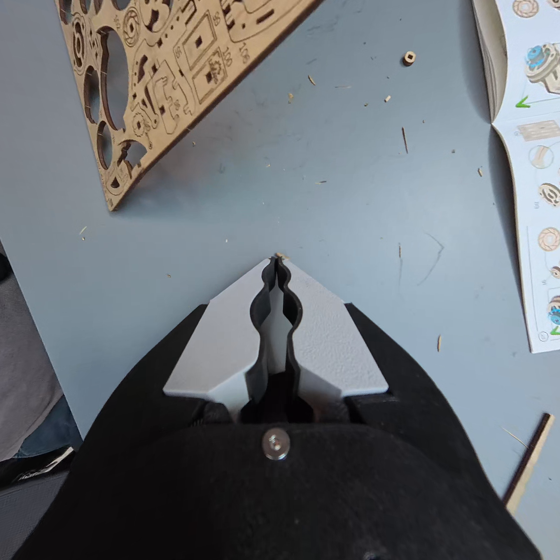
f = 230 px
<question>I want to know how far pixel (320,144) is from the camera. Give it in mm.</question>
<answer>157 mm</answer>
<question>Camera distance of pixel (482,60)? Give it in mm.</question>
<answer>156 mm</answer>
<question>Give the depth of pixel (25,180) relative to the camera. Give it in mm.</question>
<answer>157 mm</answer>
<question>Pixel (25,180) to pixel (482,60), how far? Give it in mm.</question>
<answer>315 mm</answer>
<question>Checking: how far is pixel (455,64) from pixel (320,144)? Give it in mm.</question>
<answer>104 mm</answer>
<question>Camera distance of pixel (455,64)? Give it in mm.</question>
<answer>156 mm</answer>
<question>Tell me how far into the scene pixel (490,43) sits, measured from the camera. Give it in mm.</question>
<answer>149 mm</answer>
